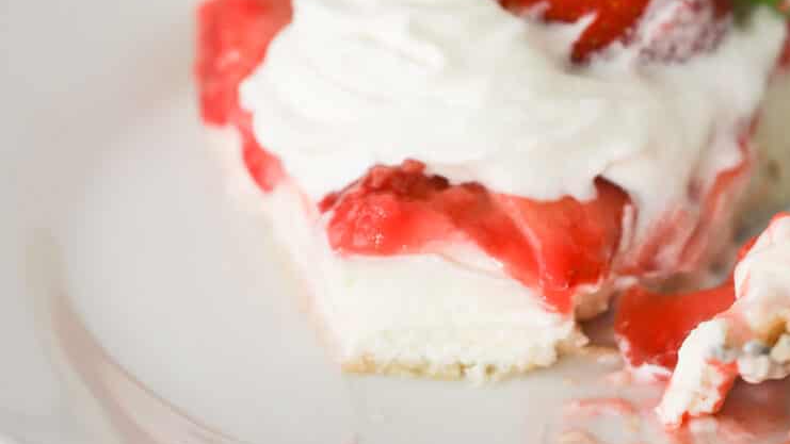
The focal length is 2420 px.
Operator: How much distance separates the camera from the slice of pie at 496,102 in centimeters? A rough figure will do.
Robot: 35 cm
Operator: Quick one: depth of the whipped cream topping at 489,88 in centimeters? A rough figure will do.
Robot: 35 cm
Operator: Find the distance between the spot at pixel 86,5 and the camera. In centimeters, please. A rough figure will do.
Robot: 42 cm
